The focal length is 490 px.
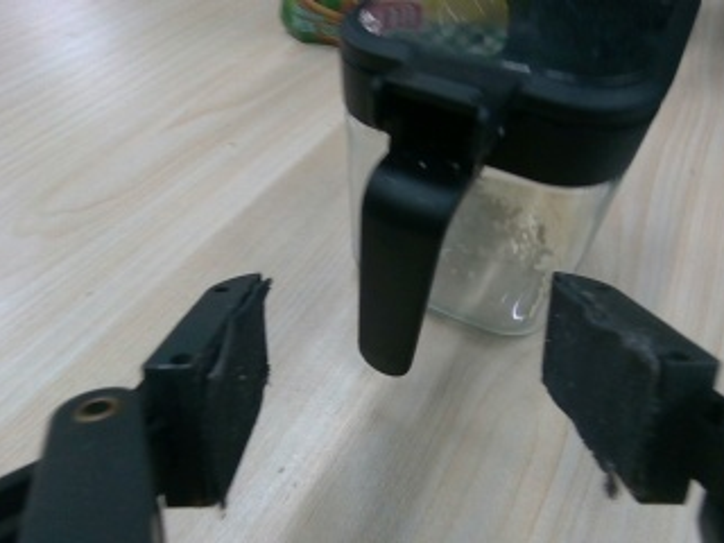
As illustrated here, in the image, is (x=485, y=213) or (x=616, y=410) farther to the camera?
(x=485, y=213)

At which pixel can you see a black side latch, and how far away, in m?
(403, 254), 0.102 m

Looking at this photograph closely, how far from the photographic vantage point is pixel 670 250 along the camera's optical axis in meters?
0.185

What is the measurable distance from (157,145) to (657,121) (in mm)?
241

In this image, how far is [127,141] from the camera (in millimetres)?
231

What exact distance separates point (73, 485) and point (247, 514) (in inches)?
3.34

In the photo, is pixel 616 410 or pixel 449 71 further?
pixel 449 71

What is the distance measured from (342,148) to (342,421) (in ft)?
0.426

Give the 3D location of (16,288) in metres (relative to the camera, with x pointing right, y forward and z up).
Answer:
(-0.123, 0.176, -0.006)

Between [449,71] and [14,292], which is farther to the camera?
[14,292]

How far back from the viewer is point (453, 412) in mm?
146

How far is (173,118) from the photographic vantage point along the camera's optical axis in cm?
24.2

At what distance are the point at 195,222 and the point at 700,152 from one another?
0.226m

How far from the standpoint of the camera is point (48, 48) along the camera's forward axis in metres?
0.289

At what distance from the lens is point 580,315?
86mm

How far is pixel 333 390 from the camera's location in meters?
0.151

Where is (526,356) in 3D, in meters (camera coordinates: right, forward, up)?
(0.053, 0.157, -0.027)

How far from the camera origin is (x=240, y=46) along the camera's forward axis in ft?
0.949
